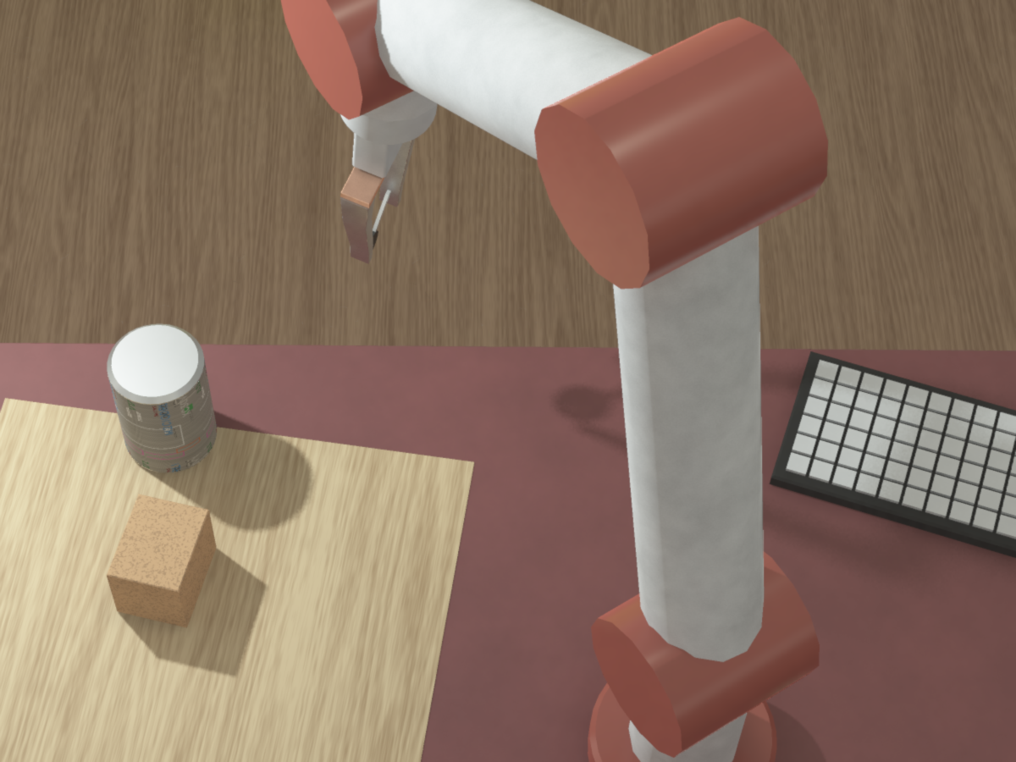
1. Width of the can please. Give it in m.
Somewhere near 0.07 meters.
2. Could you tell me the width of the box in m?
Best guess: 0.07 meters.
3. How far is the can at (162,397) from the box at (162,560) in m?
They're about 0.12 meters apart.
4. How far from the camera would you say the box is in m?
The box sits about 1.52 meters away.
